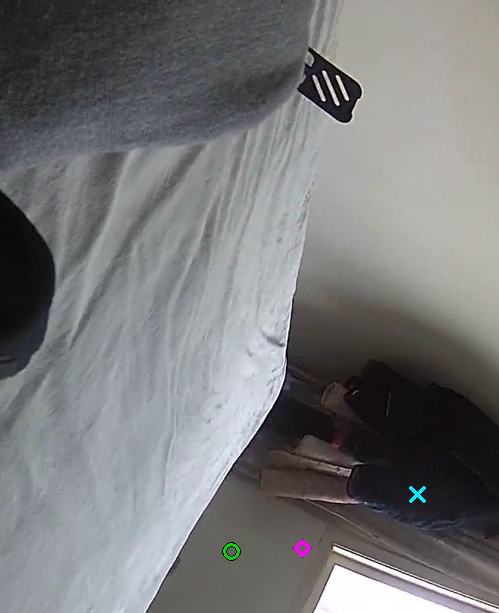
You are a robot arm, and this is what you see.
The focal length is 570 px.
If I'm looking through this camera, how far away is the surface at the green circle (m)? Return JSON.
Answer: {"estimate_m": 2.21}
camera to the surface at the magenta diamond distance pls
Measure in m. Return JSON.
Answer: {"estimate_m": 2.26}
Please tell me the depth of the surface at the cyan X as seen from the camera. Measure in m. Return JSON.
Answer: {"estimate_m": 2.05}
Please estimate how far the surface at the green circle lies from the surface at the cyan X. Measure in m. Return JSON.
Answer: {"estimate_m": 0.79}
